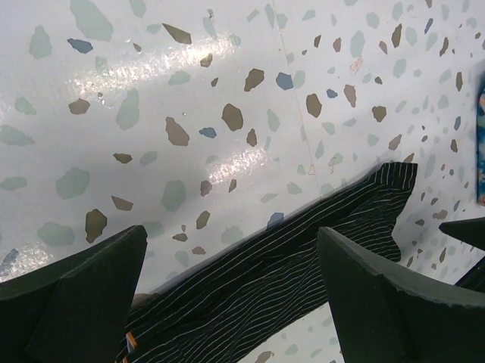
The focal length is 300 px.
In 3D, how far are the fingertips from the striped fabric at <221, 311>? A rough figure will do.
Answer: 10 cm
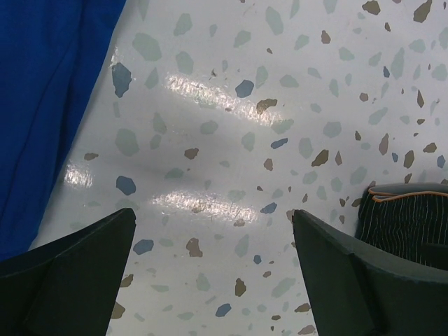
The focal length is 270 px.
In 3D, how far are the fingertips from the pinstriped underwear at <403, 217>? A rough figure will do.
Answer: 23 cm
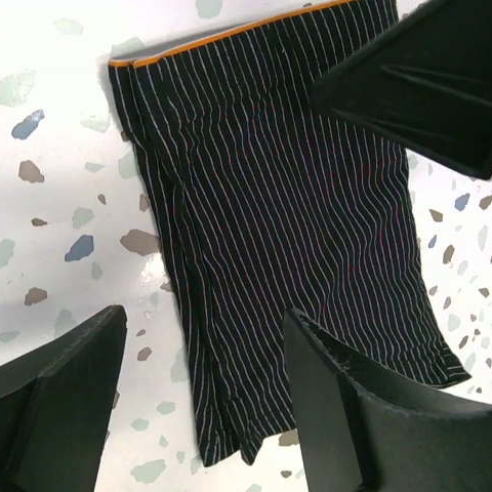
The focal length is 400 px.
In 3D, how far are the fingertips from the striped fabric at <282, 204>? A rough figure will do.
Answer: 10 cm
